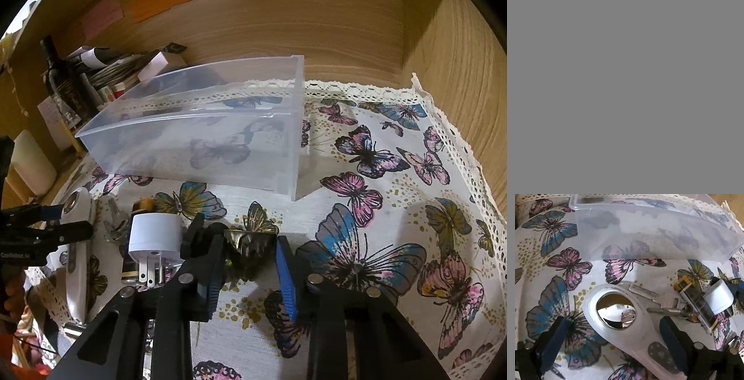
Q1. Of the shiny round inset at (620, 316) and point (647, 232), which is a longer way from the camera?
[A] the shiny round inset at (620, 316) [B] point (647, 232)
A1. B

Q2. How much distance separates the camera from point (616, 293)?
[A] 4.1 inches [B] 13.7 inches [C] 7.5 inches
A2. A

Q3. quick q: point (550, 264) farther from cam than point (695, 363)?
[A] No [B] Yes
A3. B

Q4. camera-to-butterfly cloth at (547, 239) minus camera-to-point (596, 241)?
[A] 2.0 inches [B] 1.0 inches [C] 0.5 inches
A4. B

Q5. How far does the camera sit from the white plug adapter at (720, 297)?
[A] 3.3 inches [B] 5.4 inches
A5. B

Q6. Distance of point (613, 246) from camera < 8.4 inches?
[A] Yes [B] No
A6. A

